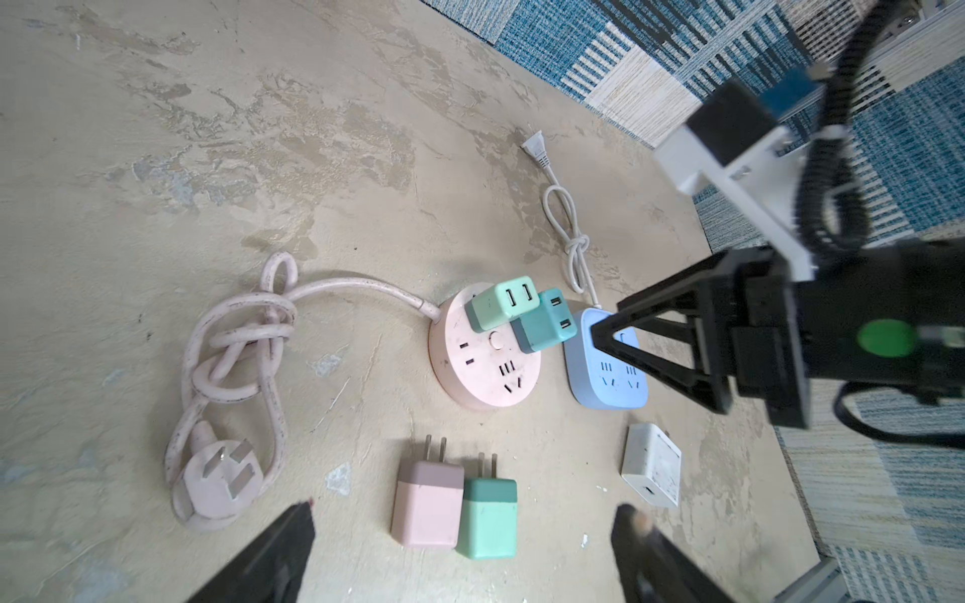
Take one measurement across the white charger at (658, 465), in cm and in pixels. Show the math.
Real span ≈ 6.3 cm
Edges: (621, 464), (680, 467)
Span in pixels = sqrt((680 - 621)^2 + (467 - 464)^2) = 59 px
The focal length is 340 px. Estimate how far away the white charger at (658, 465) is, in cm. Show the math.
Depth = focal length * real span / span in pixels = 340 * 6.3 / 59 = 36.3 cm
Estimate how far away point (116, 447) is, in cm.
17.2
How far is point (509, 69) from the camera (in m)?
0.518
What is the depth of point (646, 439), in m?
0.353
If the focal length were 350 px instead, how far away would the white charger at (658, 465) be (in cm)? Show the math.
Depth = focal length * real span / span in pixels = 350 * 6.3 / 59 = 37.4 cm
